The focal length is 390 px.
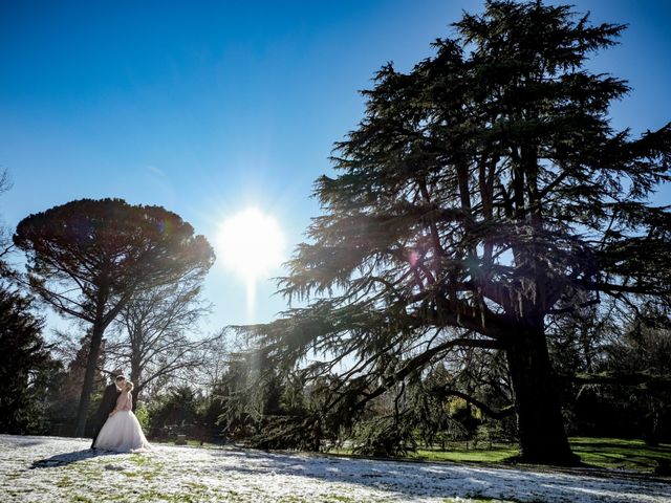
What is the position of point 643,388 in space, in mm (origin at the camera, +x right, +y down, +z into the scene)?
(8068, 3587, 10172)

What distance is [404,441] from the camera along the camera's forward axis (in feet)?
36.7

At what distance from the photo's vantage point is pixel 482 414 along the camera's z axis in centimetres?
1527

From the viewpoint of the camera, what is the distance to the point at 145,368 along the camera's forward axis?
23.6 meters

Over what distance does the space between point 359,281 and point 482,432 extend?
7779 mm

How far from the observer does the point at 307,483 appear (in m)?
4.74

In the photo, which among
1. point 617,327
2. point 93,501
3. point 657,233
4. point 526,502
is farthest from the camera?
point 617,327

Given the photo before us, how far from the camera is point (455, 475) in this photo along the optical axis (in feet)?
20.2

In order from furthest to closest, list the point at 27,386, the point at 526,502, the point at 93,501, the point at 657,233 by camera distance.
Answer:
the point at 27,386
the point at 657,233
the point at 526,502
the point at 93,501

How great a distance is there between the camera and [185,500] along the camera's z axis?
361 centimetres

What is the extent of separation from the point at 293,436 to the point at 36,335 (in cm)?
2011

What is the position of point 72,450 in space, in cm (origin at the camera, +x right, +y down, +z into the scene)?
(-513, 388, 758)

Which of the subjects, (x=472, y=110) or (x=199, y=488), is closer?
(x=199, y=488)

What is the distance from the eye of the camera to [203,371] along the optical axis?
74.7ft

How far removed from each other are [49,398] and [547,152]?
45.7 meters

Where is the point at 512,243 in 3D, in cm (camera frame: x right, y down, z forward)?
(364, -16, 800)

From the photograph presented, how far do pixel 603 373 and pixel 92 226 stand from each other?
20.5 m

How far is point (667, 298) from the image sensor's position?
31.4ft

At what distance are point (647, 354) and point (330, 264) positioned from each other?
15.3 metres

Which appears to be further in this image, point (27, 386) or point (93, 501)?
point (27, 386)

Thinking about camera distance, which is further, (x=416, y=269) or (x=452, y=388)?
(x=452, y=388)

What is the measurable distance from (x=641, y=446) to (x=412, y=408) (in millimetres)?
19341

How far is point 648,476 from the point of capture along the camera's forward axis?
812cm
